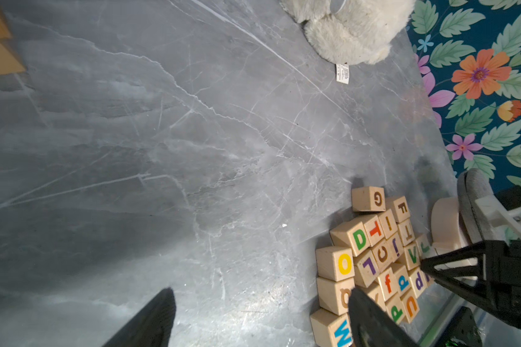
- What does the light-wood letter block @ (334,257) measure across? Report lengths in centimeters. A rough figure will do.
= 4
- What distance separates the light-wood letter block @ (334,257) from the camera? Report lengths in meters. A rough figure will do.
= 0.22
